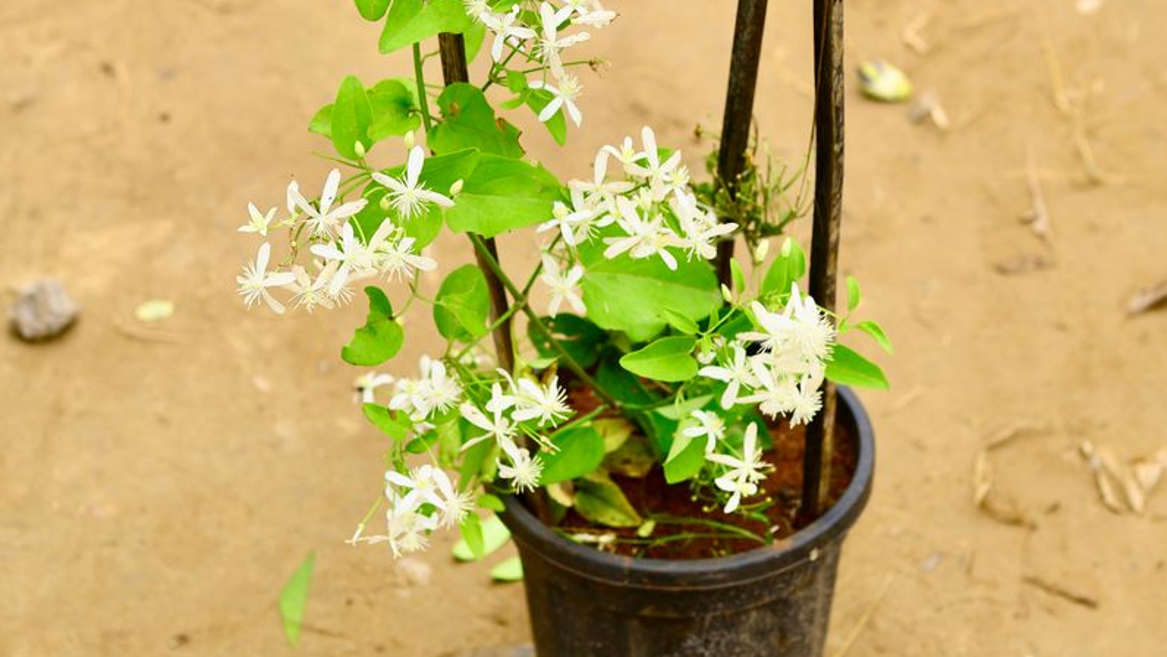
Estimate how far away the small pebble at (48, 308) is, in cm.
313.1
